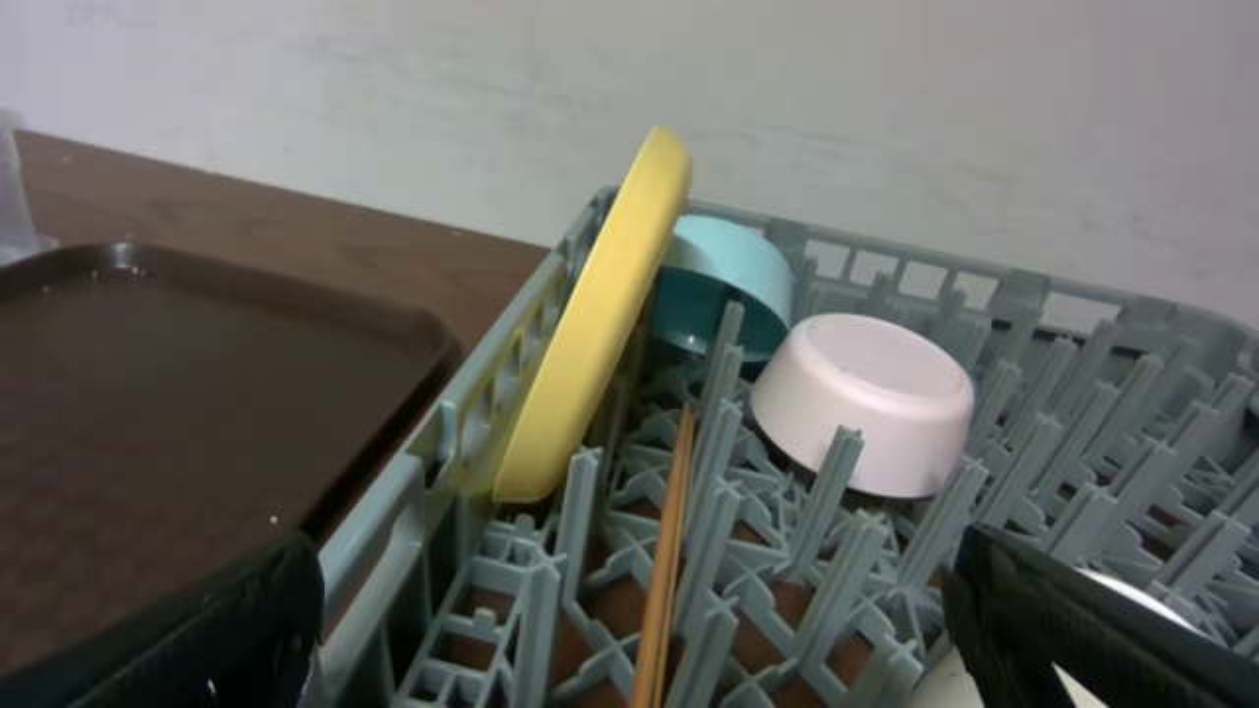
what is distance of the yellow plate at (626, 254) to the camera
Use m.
The depth is 0.234 metres.

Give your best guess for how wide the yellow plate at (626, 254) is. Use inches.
Approximately 1.0 inches.

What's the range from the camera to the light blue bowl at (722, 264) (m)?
0.355 metres from the camera.

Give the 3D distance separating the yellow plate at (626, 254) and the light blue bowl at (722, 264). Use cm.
approx 13.3 centimetres

